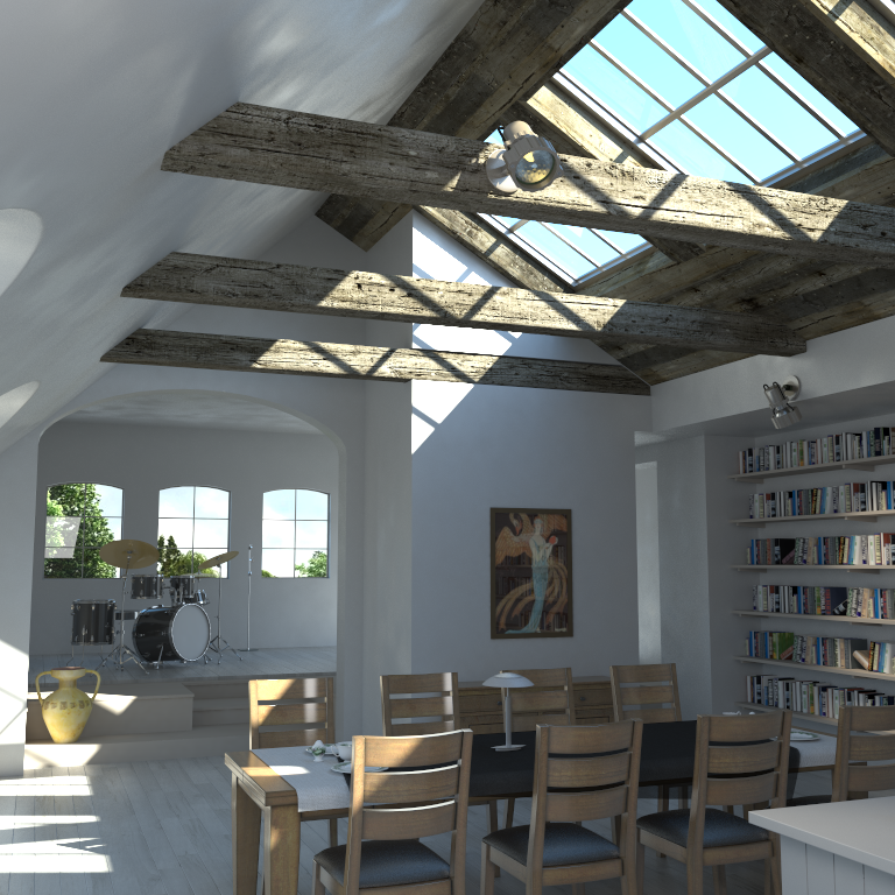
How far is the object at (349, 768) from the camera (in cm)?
445.4
